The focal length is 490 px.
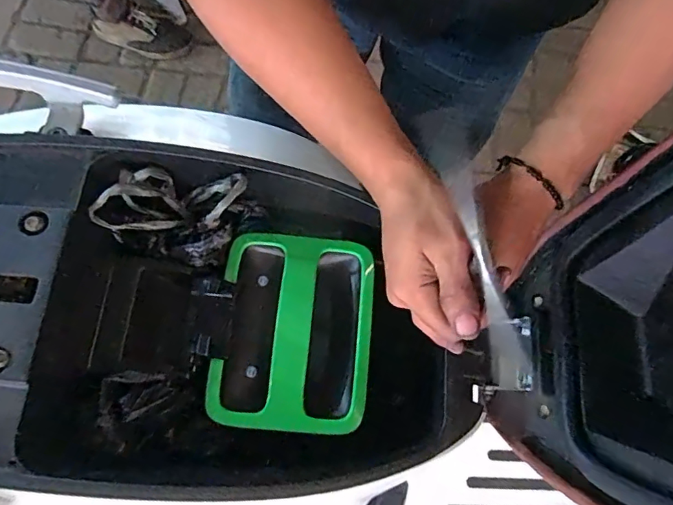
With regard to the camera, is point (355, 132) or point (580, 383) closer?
point (355, 132)

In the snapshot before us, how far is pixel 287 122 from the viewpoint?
70.6 centimetres

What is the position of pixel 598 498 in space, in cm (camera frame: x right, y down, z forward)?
(20.4, 19.1, 37.7)

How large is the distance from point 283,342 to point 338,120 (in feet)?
0.667

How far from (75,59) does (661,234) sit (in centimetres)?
156.1

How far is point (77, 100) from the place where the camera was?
44.7 centimetres

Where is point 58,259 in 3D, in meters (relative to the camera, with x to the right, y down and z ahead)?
(-0.217, 0.005, 0.391)

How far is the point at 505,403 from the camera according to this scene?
476 millimetres

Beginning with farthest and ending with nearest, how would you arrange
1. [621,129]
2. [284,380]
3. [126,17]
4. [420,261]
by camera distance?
1. [126,17]
2. [284,380]
3. [621,129]
4. [420,261]

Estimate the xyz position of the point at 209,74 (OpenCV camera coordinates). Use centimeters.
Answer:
(-36.3, -51.0, 142.1)

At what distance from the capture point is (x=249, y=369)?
449 mm

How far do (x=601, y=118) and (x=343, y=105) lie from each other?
0.195m

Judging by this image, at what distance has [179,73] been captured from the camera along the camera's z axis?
1.440 m

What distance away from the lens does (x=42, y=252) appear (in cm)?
39.3

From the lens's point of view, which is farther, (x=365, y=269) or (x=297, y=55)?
(x=365, y=269)

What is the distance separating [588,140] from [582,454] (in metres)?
0.255

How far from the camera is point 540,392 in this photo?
1.493 ft

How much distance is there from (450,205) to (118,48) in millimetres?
1458

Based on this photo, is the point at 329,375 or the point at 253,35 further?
the point at 329,375

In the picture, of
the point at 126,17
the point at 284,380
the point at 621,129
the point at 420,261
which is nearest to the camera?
the point at 420,261

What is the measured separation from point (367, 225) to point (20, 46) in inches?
57.11

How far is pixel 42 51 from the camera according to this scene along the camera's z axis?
1451mm

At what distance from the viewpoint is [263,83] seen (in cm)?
35.6
